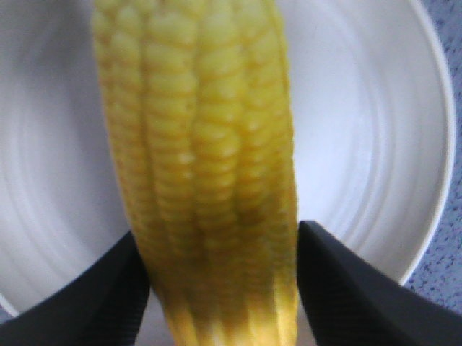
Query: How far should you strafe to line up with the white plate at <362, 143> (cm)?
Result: right 6.2 cm
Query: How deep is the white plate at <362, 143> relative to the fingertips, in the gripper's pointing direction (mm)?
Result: approx. 47 mm
